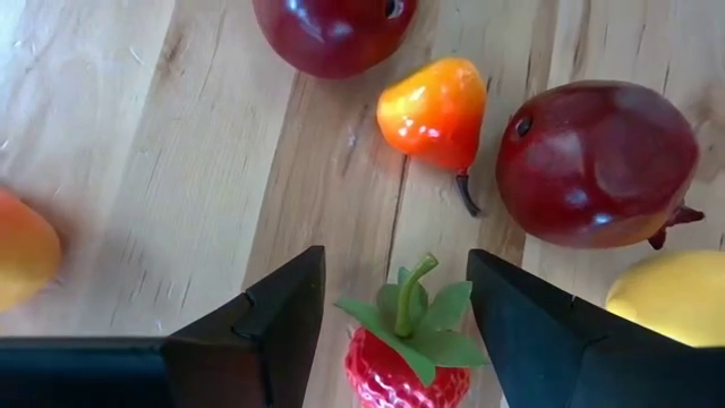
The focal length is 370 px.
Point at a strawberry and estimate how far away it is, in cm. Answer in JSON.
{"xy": [406, 347], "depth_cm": 8.8}
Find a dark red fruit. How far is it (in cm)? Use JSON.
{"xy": [595, 161], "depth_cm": 8.5}
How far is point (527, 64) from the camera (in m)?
0.129
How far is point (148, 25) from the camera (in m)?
0.116
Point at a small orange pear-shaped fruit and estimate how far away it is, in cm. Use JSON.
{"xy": [436, 111], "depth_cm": 9.8}
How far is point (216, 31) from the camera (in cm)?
11.9
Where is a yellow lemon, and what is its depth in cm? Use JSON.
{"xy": [672, 297], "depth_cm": 9.2}
